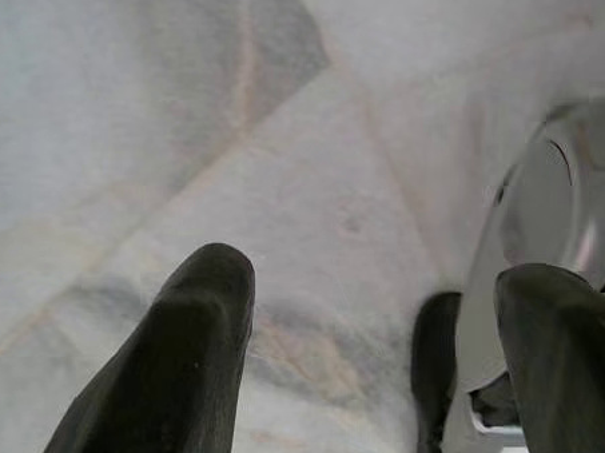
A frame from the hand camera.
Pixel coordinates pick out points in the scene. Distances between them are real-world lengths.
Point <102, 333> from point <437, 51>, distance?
Approx. 0.427 m
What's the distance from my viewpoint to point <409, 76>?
Approx. 0.539 m
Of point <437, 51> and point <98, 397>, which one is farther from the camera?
Point <437, 51>
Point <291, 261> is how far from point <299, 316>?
Approx. 0.054 m
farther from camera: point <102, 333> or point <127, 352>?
Point <102, 333>
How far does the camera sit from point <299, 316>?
Approx. 0.527 m
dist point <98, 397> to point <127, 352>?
Approx. 0.007 m
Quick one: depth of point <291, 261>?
Approx. 0.530 m
